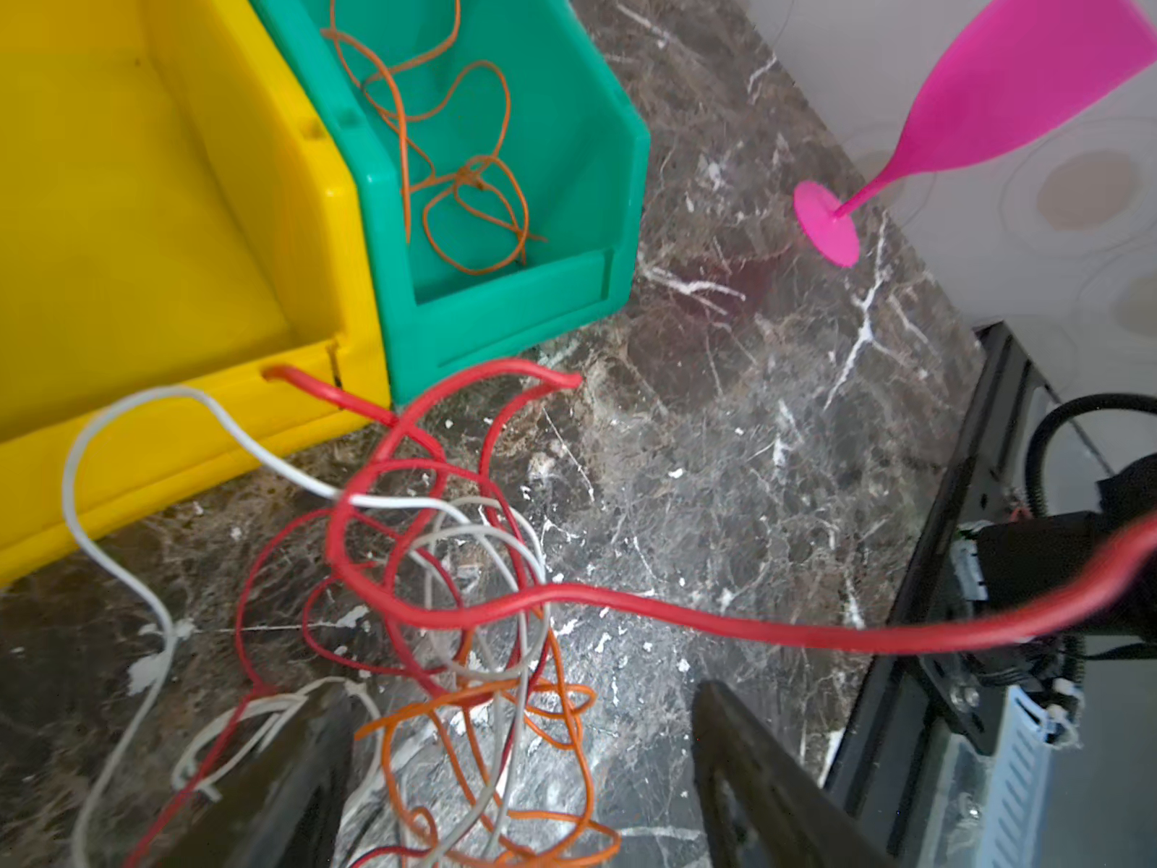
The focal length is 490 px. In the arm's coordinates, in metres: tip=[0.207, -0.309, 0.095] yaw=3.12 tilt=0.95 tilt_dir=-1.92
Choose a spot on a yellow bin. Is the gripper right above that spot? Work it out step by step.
Yellow bin: at (23, 226)
Where the gripper would land: (430, 690)
Gap right in the image ≈ -0.141 m
Gap up in the image ≈ 0.127 m
Image right, in the arm's axes = (cos(yaw), sin(yaw)) = (cos(3.12), sin(3.12)) = (-1.000, 0.022)
Image up, in the arm's axes = (-sin(yaw), cos(yaw)) = (-0.022, -1.000)
Move = gap right × image right + gap up × image up = -0.141 × (-1.000, 0.022) + 0.127 × (-0.022, -1.000) = (0.138, -0.130) m
Target = tip + move = (0.207, -0.309) + (0.138, -0.130) = (0.345, -0.439) m
Distance to move = √(0.138² + (-0.130)²) = 0.190 m
Lined up (within 0.02 m)? 0.190 ≥ 0.02, so no
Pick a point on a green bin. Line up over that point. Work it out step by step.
Green bin: at (511, 323)
Where the gripper would land: (430, 690)
Gap right in the image ≈ 0.015 m
Gap up in the image ≈ 0.115 m
Image right, in the arm's axes = (cos(yaw), sin(yaw)) = (cos(3.12), sin(3.12)) = (-1.000, 0.022)
Image up, in the arm's axes = (-sin(yaw), cos(yaw)) = (-0.022, -1.000)
Move = gap right × image right + gap up × image up = 0.015 × (-1.000, 0.022) + 0.115 × (-0.022, -1.000) = (-0.018, -0.115) m
Target = tip + move = (0.207, -0.309) + (-0.018, -0.115) = (0.189, -0.424) m
Distance to move = √((-0.018)² + (-0.115)²) = 0.116 m
Lined up before the move (within 0.02 m)? 0.116 ≥ 0.02, so no
